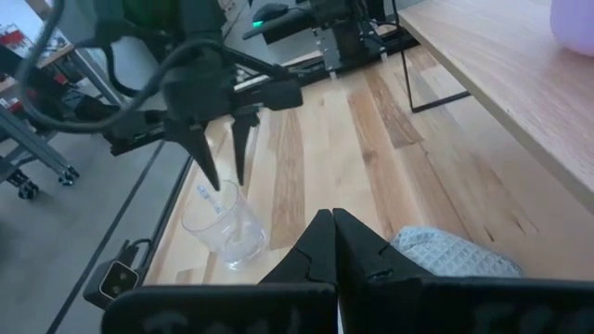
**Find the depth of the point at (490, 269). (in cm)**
22.7 centimetres.

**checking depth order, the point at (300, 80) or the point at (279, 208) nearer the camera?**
The point at (279, 208).

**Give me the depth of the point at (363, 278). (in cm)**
6.5 centimetres.

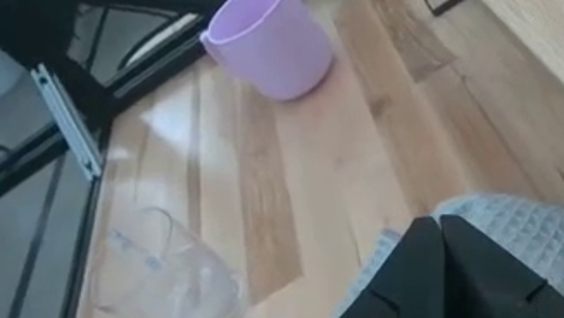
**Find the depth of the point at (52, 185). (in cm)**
297.4 centimetres.

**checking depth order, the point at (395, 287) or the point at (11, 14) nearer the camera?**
The point at (395, 287).

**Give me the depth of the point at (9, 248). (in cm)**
281.1 centimetres.

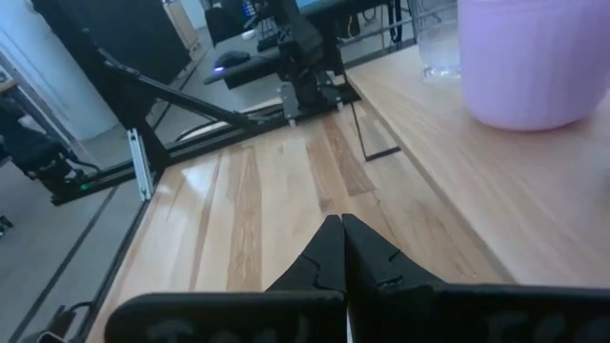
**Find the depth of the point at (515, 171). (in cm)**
18.5 centimetres.

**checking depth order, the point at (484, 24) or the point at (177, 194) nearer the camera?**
The point at (484, 24).

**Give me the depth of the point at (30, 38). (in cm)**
323.0 centimetres.

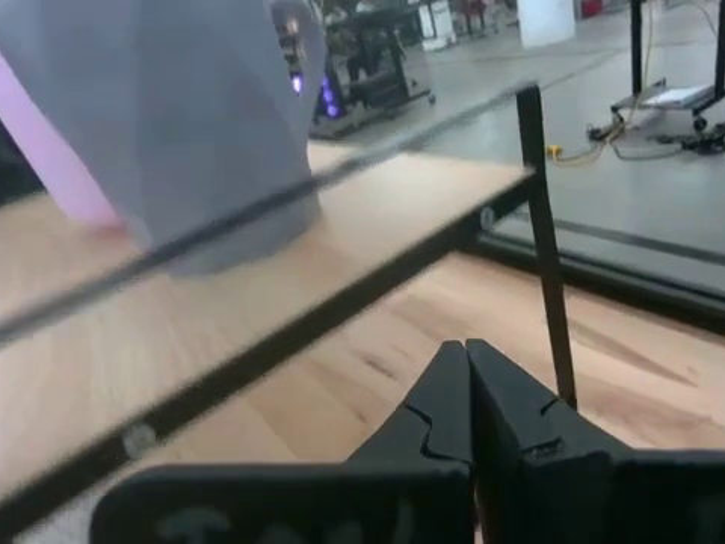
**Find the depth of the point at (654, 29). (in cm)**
373.7 centimetres.

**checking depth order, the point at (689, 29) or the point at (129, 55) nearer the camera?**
The point at (129, 55).

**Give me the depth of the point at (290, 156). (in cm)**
18.3 centimetres.

